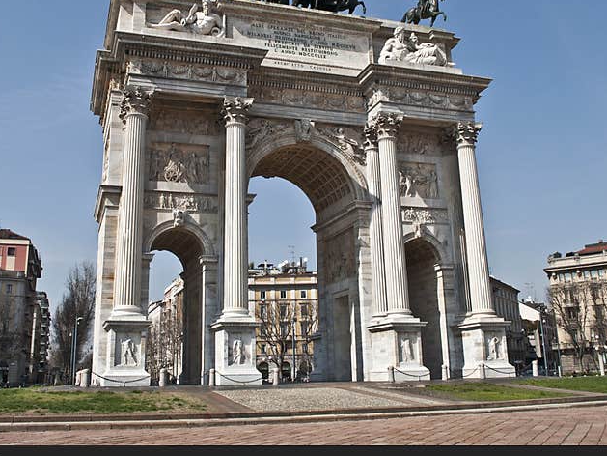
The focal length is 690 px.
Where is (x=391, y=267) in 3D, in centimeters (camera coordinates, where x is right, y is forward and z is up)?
(408, 3232, -180)

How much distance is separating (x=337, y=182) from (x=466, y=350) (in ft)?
34.5

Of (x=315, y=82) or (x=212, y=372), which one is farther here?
(x=315, y=82)

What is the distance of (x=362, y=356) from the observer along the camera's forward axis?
33165mm

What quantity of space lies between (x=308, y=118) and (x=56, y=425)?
21.6 m

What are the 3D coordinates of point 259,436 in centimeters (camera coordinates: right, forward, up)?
(-83, 1297, -387)

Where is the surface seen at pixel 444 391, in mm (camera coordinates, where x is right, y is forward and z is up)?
(4847, 24220, -5627)

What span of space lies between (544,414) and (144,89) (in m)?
20.8

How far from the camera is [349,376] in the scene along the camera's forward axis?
35.1 meters

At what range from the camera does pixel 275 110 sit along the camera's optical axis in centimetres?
3365

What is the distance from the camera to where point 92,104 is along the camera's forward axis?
3597cm

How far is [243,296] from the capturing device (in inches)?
1147

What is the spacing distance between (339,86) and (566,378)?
17.5 m

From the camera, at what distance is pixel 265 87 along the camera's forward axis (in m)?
33.8

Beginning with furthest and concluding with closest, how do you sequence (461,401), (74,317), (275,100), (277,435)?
1. (74,317)
2. (275,100)
3. (461,401)
4. (277,435)

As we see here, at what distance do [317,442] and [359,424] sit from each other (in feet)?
17.1

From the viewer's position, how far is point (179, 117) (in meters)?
32.1

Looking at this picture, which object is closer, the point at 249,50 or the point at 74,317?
the point at 249,50

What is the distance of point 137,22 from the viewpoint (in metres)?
31.8

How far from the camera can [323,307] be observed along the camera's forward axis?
3742cm

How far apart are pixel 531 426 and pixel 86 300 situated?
53315mm

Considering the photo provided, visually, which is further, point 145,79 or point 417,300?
point 417,300
